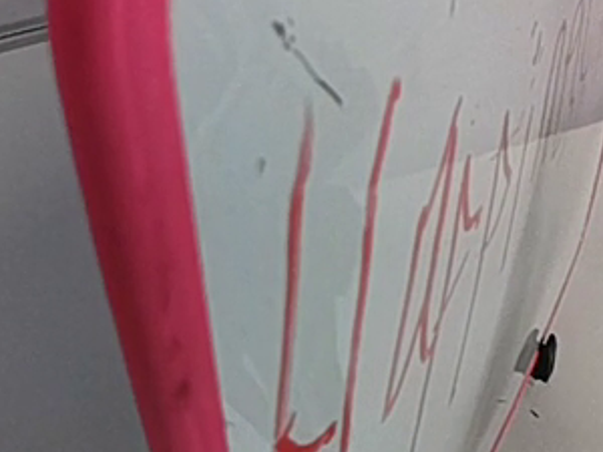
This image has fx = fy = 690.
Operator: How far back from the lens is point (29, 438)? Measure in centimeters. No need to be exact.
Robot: Depth: 27 centimeters.
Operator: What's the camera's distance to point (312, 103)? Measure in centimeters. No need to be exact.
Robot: Close to 6 centimeters.
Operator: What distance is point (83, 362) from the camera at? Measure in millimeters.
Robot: Roughly 310 millimeters from the viewpoint.
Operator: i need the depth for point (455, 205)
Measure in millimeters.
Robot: The depth is 107 millimeters.
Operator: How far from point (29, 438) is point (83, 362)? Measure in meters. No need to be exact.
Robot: Approximately 0.05 meters.
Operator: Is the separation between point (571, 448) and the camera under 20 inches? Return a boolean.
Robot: True
